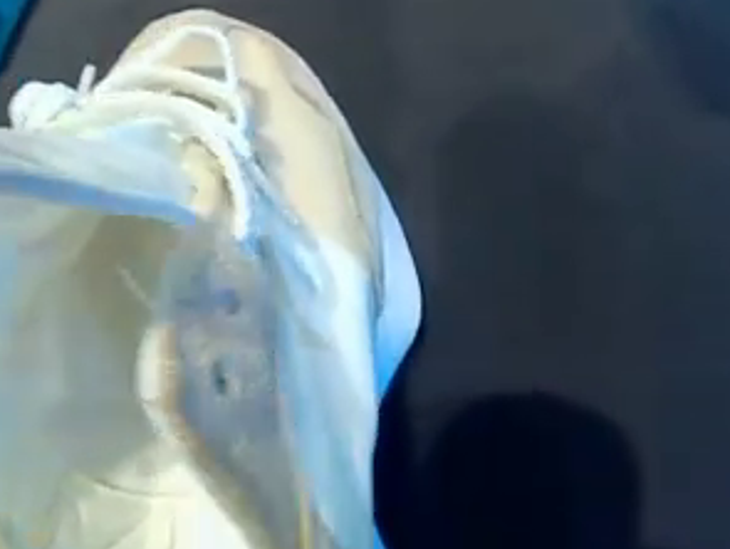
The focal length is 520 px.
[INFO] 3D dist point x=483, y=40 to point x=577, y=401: 16.2 cm
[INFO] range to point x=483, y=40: 22.1 cm
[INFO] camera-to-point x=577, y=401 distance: 15.8 cm
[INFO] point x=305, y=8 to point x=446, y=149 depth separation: 4.8 cm
